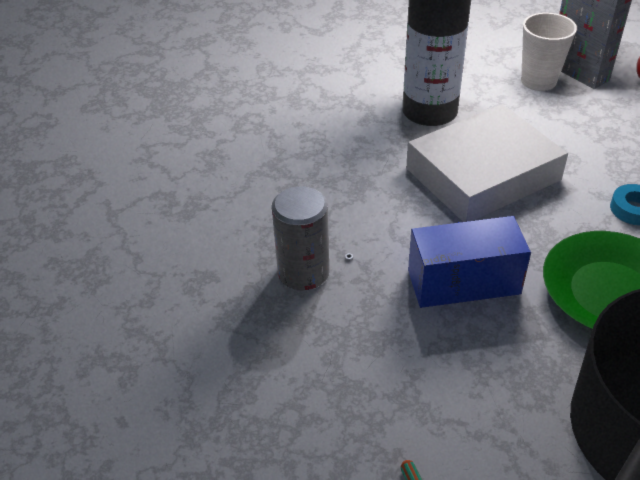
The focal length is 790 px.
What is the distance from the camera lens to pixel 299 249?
93.4 cm

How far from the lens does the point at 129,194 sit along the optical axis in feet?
3.702

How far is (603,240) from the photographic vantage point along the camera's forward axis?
101.6 centimetres

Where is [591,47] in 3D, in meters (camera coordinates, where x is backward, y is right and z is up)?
(-1.248, 0.428, 0.303)

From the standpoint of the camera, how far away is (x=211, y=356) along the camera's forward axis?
922 millimetres

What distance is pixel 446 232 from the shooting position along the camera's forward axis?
95.1 centimetres

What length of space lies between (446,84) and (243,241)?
39.0 cm

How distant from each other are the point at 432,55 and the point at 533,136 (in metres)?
0.185

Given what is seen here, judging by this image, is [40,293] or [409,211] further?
[409,211]

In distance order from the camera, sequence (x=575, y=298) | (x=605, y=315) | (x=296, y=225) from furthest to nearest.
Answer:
(x=575, y=298) > (x=296, y=225) > (x=605, y=315)

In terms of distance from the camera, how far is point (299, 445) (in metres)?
0.837

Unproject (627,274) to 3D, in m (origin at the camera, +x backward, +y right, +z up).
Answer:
(-0.992, 0.385, -0.043)

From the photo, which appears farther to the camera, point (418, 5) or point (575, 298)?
point (418, 5)

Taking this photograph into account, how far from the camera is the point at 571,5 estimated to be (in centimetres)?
124.2

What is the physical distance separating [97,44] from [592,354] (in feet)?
3.402

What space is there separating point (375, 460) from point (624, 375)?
299 mm

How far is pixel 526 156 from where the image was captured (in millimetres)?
1089
